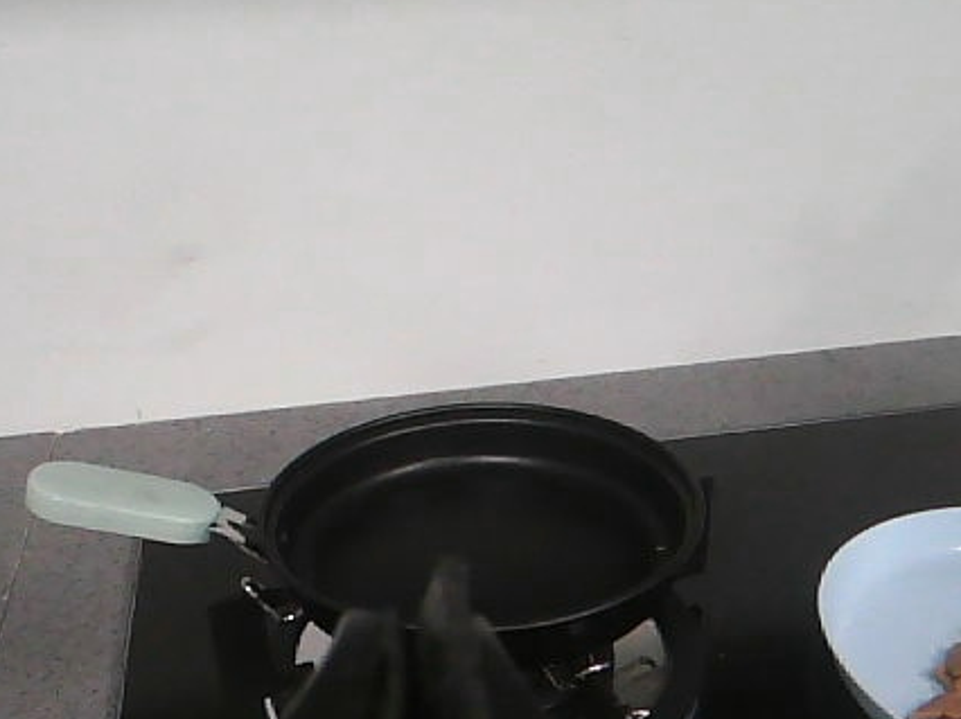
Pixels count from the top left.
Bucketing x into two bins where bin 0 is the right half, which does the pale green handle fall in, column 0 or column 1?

column 1

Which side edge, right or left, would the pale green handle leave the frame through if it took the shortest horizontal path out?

left

